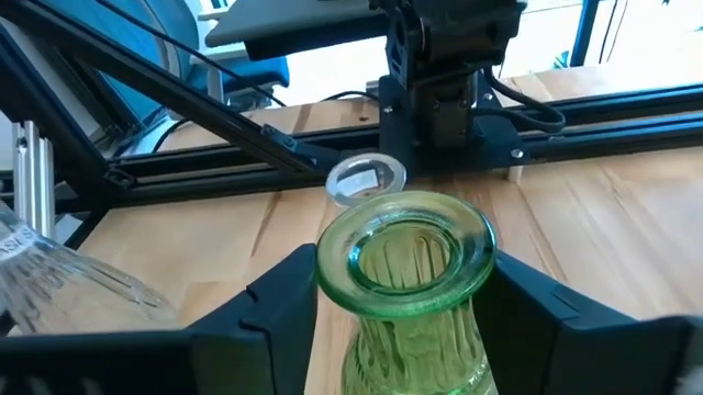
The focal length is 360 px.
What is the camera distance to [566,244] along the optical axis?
253 millimetres

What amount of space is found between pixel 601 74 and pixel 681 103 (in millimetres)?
113

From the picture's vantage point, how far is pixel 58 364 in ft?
0.117

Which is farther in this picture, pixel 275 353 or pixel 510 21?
pixel 510 21

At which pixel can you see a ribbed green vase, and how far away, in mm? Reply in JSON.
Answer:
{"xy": [405, 286], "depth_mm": 85}

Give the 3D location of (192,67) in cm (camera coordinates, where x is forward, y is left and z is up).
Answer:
(147.9, 69.2, 54.4)

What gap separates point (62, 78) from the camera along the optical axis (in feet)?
8.063

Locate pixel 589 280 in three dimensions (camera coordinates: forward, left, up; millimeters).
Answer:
(229, -149, -53)

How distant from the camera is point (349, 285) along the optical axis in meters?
0.086

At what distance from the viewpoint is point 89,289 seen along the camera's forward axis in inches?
7.46

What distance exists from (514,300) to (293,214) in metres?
0.268

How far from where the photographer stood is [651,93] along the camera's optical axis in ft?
1.111

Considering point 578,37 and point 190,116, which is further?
point 578,37

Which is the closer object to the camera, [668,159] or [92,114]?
[668,159]

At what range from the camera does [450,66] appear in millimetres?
268

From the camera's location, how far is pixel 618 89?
0.396m

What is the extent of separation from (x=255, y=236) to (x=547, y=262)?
9.10 inches

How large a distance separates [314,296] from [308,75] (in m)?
1.695
